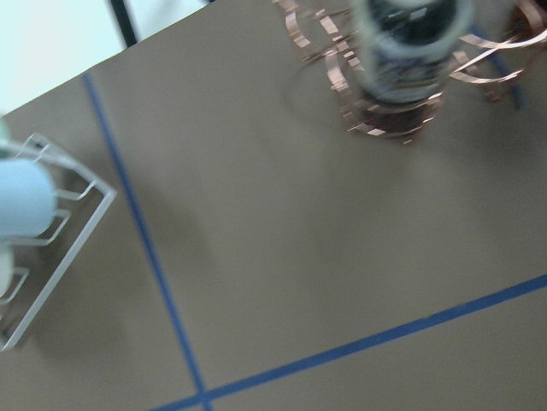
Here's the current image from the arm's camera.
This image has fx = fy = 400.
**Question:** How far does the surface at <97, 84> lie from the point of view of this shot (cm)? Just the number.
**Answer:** 46.4

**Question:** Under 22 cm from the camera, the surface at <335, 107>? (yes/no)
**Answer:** no

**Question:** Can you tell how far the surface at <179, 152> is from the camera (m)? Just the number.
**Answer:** 0.430

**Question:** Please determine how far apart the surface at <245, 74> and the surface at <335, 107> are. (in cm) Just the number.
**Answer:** 10.3

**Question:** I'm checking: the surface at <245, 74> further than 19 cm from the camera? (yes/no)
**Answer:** yes

